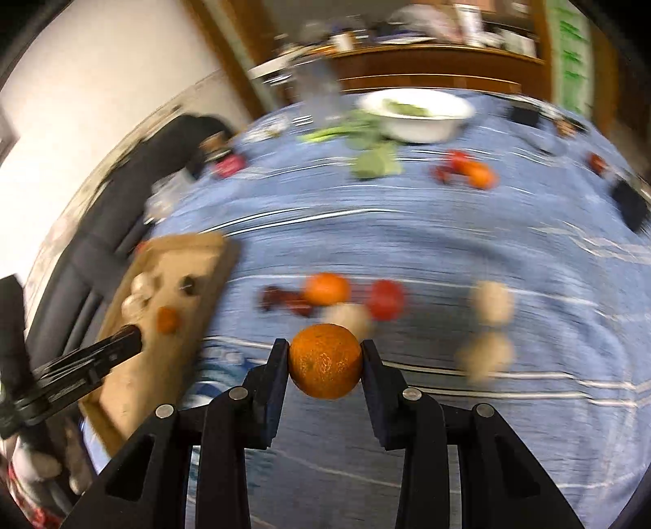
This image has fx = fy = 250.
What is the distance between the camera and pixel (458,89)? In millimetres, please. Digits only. 358
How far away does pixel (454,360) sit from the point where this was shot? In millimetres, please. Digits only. 152
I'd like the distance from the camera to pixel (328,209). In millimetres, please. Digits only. 235
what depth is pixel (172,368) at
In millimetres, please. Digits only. 194
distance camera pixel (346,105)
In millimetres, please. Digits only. 344
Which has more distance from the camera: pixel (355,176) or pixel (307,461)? pixel (355,176)
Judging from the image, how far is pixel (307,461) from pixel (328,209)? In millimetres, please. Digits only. 218
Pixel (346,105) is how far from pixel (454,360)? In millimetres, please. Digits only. 405
